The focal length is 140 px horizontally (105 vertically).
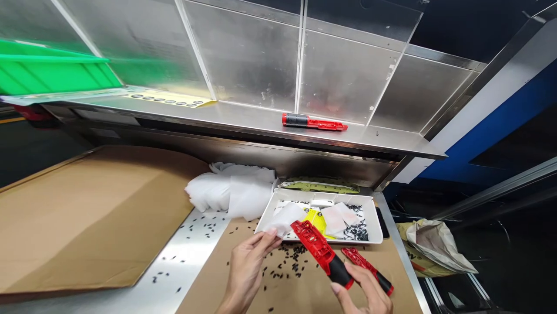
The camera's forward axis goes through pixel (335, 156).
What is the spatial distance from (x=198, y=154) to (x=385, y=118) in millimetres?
724

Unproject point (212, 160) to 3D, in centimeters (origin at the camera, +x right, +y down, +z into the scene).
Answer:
(-50.8, 2.4, 58.6)

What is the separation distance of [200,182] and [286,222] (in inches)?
17.10

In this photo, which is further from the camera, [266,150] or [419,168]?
[419,168]

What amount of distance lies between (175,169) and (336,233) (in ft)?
2.051

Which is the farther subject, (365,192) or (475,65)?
(365,192)

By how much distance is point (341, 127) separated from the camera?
353 millimetres

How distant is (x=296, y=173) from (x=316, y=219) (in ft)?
0.969

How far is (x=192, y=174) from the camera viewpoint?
526 millimetres

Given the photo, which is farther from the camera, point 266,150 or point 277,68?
point 266,150

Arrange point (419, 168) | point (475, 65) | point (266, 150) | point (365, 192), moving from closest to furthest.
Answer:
point (475, 65) < point (266, 150) < point (419, 168) < point (365, 192)

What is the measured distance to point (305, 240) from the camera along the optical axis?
27.0 cm

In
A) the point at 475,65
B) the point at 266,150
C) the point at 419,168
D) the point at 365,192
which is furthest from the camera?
the point at 365,192

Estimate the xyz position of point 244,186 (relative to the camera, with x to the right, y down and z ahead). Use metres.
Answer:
(-0.320, 0.140, 0.498)

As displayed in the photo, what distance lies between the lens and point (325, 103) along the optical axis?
39.0 centimetres

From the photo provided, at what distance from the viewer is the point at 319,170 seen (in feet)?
2.293

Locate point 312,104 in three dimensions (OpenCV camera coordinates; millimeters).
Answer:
(-62, -188, 391)

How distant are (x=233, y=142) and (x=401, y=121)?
0.593 metres

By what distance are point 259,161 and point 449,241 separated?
1166 millimetres

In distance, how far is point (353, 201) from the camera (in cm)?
62.0

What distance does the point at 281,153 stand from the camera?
0.558 metres

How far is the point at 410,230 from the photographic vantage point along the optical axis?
0.718m

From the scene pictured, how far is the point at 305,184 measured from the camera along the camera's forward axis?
50.2cm
